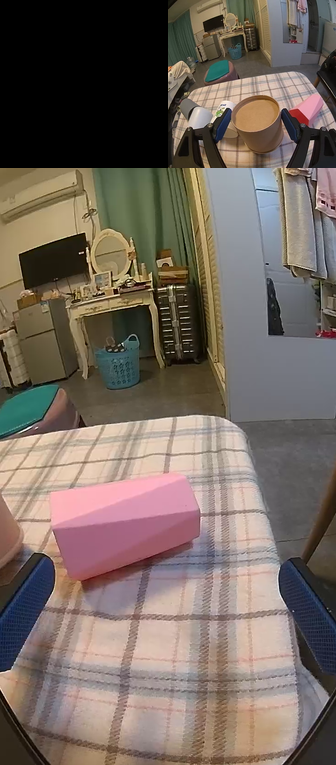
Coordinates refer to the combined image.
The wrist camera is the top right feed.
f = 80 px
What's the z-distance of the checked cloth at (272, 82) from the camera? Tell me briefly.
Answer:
30 cm from the camera.
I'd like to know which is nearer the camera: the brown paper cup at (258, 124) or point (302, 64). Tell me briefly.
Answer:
The brown paper cup at (258, 124), by the look of it.
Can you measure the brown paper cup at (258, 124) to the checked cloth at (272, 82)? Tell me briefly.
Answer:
Around 22 cm, point to point.
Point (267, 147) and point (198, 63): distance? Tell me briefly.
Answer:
About 332 cm apart.
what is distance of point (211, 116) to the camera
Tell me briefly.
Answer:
That's 18 cm.
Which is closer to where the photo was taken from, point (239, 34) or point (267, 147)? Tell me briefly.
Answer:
Point (267, 147) is closer.
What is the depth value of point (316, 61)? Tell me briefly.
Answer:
Close to 131 cm.
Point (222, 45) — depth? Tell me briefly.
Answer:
It's roughly 209 cm from the lens.
